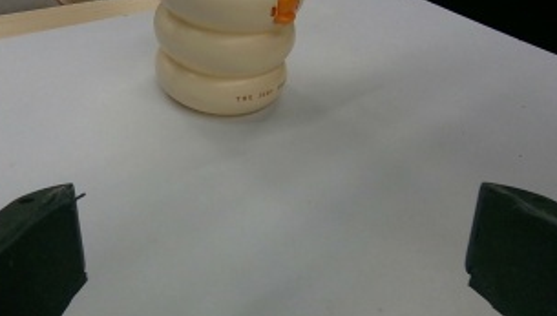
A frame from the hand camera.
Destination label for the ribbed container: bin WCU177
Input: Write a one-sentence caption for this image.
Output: A robot gripper faces a ribbed container standing on a pale table.
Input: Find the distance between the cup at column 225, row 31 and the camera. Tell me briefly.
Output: Looks like 254 mm.
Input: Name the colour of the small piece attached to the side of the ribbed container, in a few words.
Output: Bright orange
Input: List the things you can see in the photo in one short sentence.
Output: A cream ribbed container with an orange piece on it, a pale tabletop and two dark gripper fingers are in view.
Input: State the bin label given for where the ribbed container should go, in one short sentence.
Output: The ribbed container should go to bin WCU177.
